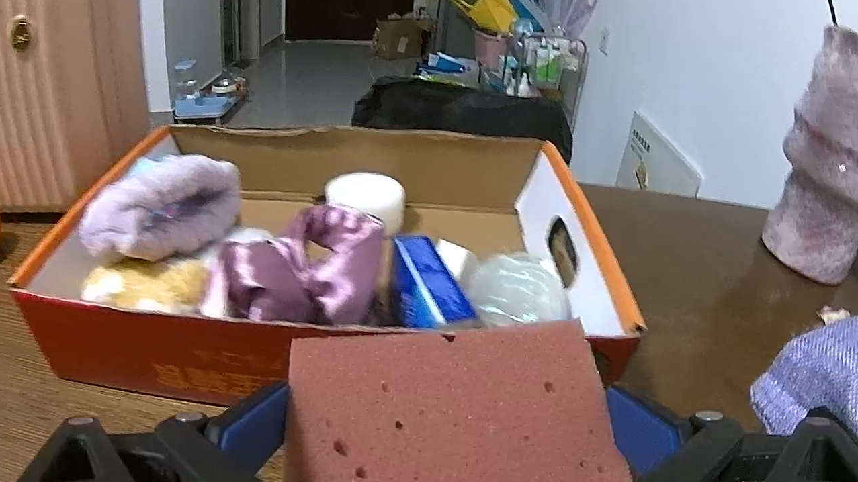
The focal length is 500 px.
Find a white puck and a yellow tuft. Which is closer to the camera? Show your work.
White puck: pixel (363, 194), depth ≈ 37.1 cm
Yellow tuft: pixel (144, 285), depth ≈ 22.3 cm
Depths: 22.3 < 37.1
Answer: yellow tuft
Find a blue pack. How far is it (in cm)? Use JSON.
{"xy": [430, 288], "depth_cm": 25.0}
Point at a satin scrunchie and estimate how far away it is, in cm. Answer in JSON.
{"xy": [299, 278], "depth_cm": 22.1}
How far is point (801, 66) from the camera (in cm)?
64.9
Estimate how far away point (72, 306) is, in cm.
18.9
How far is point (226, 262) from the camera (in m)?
0.206
